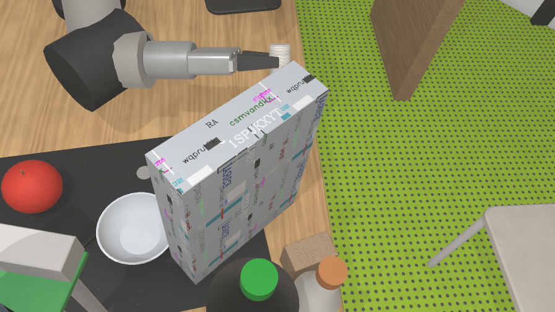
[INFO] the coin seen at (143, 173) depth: 733 millimeters
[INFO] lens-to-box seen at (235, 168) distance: 456 millimeters
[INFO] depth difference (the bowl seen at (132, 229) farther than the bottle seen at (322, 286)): 229 millimeters
